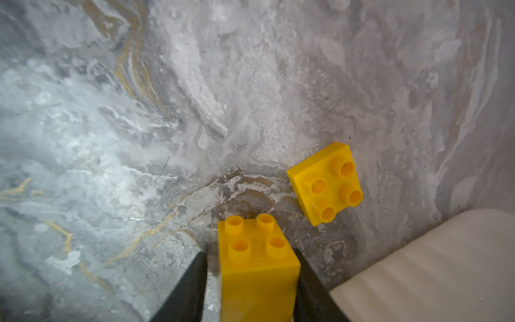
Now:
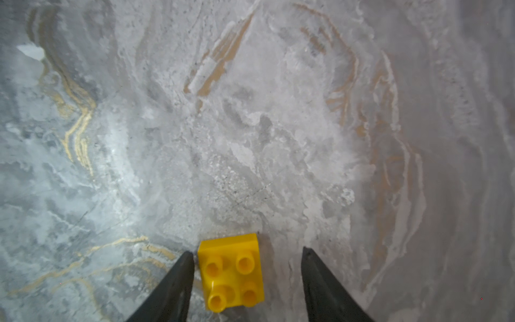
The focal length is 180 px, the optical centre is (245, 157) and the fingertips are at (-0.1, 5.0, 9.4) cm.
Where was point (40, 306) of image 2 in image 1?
[145, 265]
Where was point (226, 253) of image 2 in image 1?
[326, 164]
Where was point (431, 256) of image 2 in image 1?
[494, 125]
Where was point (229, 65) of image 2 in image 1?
out of view
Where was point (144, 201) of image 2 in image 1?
[232, 130]
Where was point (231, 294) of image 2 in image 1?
[338, 200]
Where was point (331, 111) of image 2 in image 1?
out of view
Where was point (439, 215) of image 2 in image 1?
[507, 83]
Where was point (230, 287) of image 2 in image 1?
[336, 195]
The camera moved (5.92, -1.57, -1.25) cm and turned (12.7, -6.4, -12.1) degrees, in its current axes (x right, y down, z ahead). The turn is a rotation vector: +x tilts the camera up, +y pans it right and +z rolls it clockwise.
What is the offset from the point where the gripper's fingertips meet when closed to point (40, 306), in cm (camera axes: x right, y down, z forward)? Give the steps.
Match in image 1: (145, 265)
Lens distortion: small
Corrected for the turn = (145, 265) rotated by (-12.7, 6.4, 12.1) degrees = (130, 293)
Disparity in x = 130 - 40 = 90 px
Pixels from centre = 130 - 245 = -115 px
Depth = (focal length · move right - pixels from centre · move ahead) / disparity = (180 · 5.92 - (-115) · (-1.25)) / 90 = (1065.6 - 143.75) / 90 = 921.85 / 90 = 10.2 cm
Right of the camera ≈ -11.6 cm
Down from the camera ≈ 8.0 cm
Offset = (right, down, depth) - fingertips = (-11.6, 8.0, 10.2) - (-0.1, 5.0, 9.4) = (-11.5, 3.0, 0.8) cm
Would the fingertips close on that exact spot? no
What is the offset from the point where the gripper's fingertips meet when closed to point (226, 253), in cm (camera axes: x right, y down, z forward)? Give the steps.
Match in image 1: (326, 164)
Lens distortion: small
Corrected for the turn = (326, 164) rotated by (-12.7, 6.4, 12.1) degrees = (348, 228)
Disparity in x = 348 - 226 = 122 px
Pixels from centre = 348 - 245 = 103 px
Depth = (focal length · move right - pixels from centre · move ahead) / disparity = (180 · 5.92 - 103 · (-1.25)) / 122 = (1065.6 - (-128.75)) / 122 = 1194.35 / 122 = 9.8 cm
Right of the camera ≈ -1.0 cm
Down from the camera ≈ 4.9 cm
Offset = (right, down, depth) - fingertips = (-1.0, 4.9, 9.8) - (-0.1, 5.0, 9.4) = (-0.9, -0.1, 0.4) cm
Would the fingertips close on that exact spot? yes
